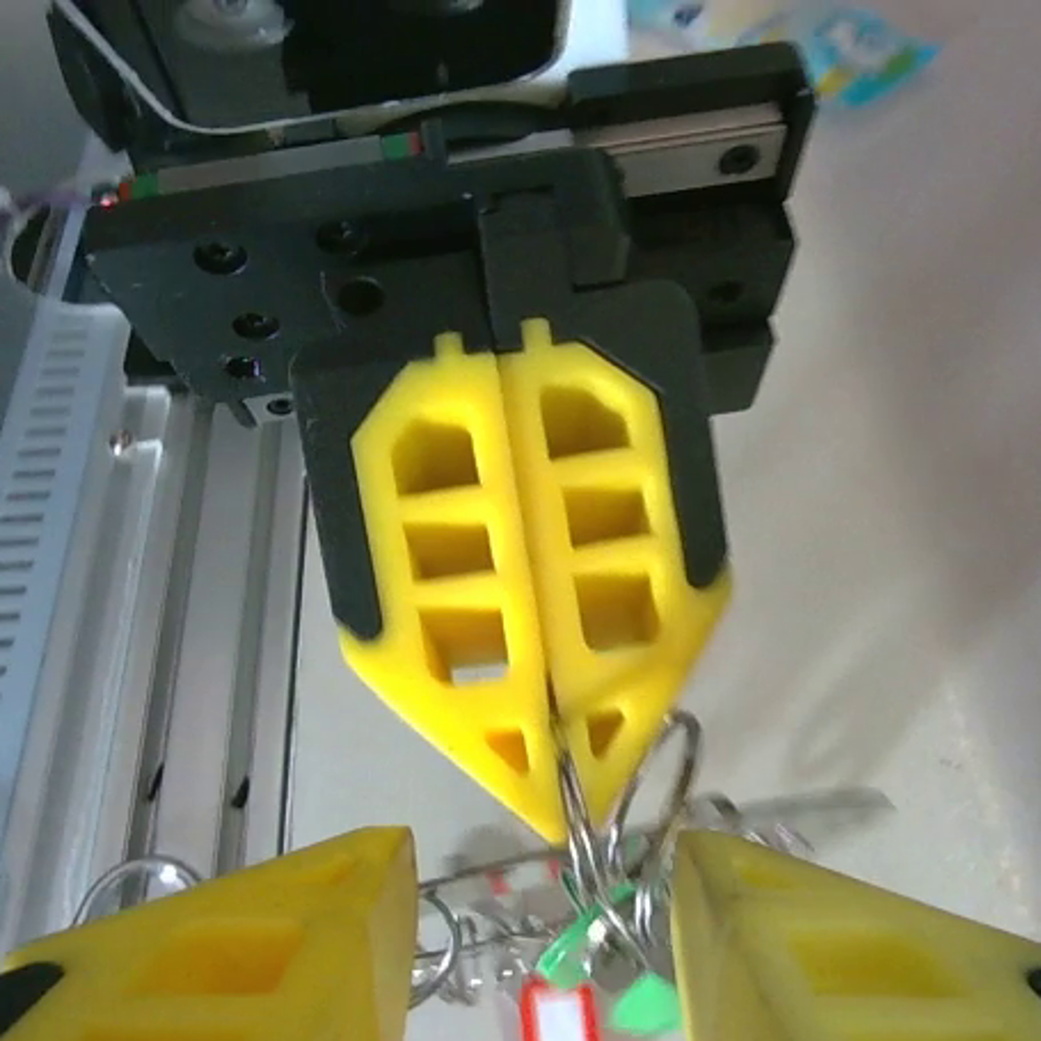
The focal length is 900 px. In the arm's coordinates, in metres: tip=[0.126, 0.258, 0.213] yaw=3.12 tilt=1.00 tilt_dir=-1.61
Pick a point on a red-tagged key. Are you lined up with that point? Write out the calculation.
Red-tagged key: pixel (557, 1019)
Spot straight below the gripper: (522, 1003)
Gap right in the picture ≈ 0.010 m
Gap up in the picture ≈ -0.004 m
Picture right, in the arm's axes = (cos(yaw), sin(yaw)) = (cos(3.12), sin(3.12)) = (-1.000, 0.022)
Picture up, in the arm's axes = (-sin(yaw), cos(yaw)) = (-0.022, -1.000)
Move = gap right × picture right + gap up × picture up = 0.010 × (-1.000, 0.022) + (-0.004) × (-0.022, -1.000) = (-0.010, 0.004) m
New position = tip + move = (0.126, 0.258) + (-0.010, 0.004) = (0.116, 0.262) m
Length of the move = √((-0.010)² + 0.004²) = 0.011 m
Lined up (within 0.02 m)? 0.011 < 0.02, so yes
